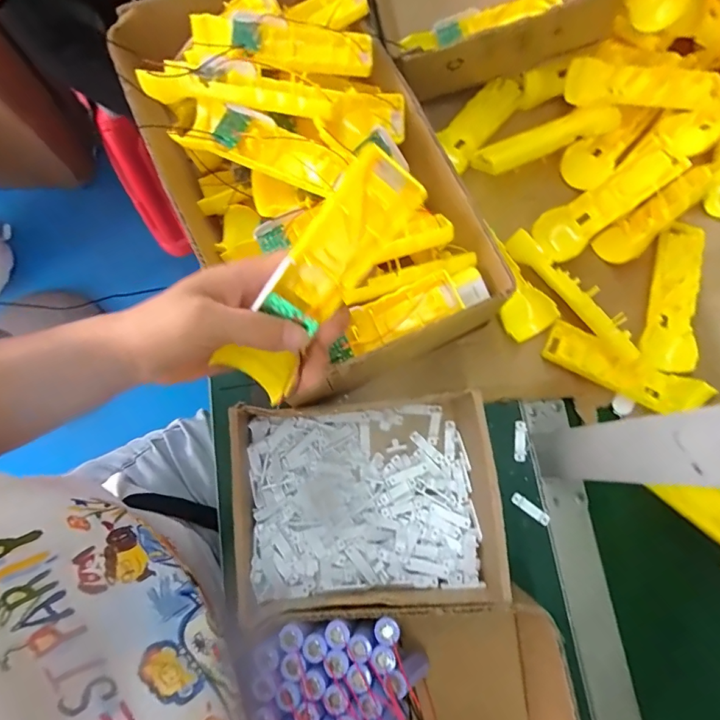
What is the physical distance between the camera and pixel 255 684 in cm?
30.9

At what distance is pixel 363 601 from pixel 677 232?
47.7 cm

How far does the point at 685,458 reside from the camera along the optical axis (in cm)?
23.8

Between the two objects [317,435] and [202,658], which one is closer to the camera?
[202,658]

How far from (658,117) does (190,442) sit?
2.214ft

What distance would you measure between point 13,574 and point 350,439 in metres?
0.257

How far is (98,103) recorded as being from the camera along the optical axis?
798 millimetres

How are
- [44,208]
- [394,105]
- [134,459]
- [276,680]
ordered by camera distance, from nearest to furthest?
[276,680] < [394,105] < [134,459] < [44,208]

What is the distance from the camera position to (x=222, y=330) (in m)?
0.240

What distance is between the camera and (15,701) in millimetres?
176

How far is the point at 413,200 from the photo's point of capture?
258mm

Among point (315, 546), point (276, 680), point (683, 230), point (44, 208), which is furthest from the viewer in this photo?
point (44, 208)

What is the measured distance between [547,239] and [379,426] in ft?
0.847

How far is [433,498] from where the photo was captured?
39.7 centimetres

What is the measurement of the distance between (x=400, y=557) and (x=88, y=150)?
1528 mm

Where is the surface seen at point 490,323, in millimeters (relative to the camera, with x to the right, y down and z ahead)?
(128, -36, 429)

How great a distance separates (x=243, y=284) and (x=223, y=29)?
323 millimetres

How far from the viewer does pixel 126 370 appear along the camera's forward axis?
10.46 inches

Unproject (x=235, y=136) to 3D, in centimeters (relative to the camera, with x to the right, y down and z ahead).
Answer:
(-10.7, -19.2, 37.4)

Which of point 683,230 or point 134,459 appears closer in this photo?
point 683,230

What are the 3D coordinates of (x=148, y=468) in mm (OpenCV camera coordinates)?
(-264, 136, 541)

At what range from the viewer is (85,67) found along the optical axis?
694mm
